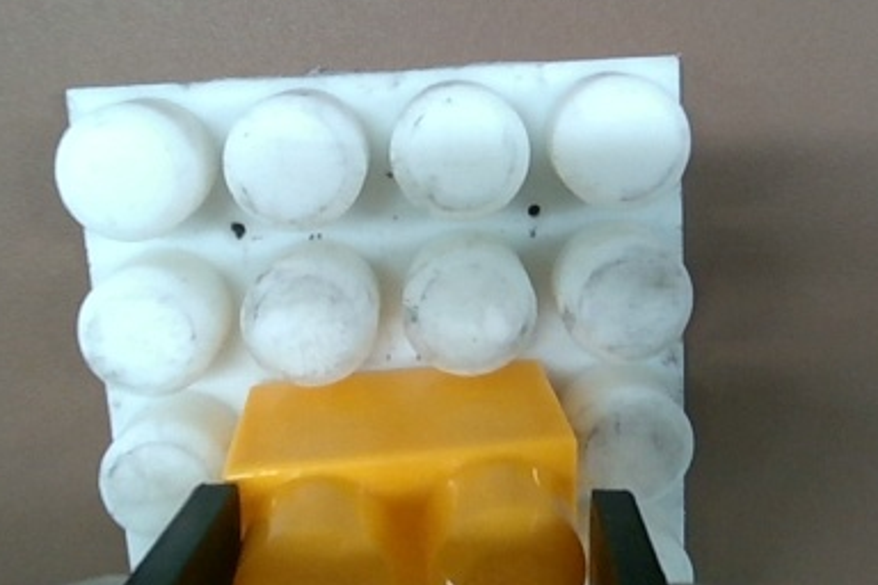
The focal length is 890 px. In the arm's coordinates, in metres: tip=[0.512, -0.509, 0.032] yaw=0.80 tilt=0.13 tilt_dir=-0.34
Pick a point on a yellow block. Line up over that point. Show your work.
Yellow block: pixel (396, 449)
Going straight down, the gripper lands at: (415, 529)
Gap right in the image ≈ -0.002 m
Gap up in the image ≈ 0.018 m
Image right, in the arm's axes = (cos(yaw), sin(yaw)) = (cos(0.80), sin(0.80)) = (0.697, 0.717)
Image up, in the arm's axes = (-sin(yaw), cos(yaw)) = (-0.717, 0.697)
Move = gap right · image right + gap up · image up = -0.002 · (0.697, 0.717) + 0.018 · (-0.717, 0.697) = (-0.014, 0.011) m
Target = tip + move = (0.512, -0.509) + (-0.014, 0.011) = (0.498, -0.498) m
Distance to move = √((-0.014)² + 0.011²) = 0.018 m
Lined up to begin with (within 0.02 m)? 0.018 < 0.02, so yes
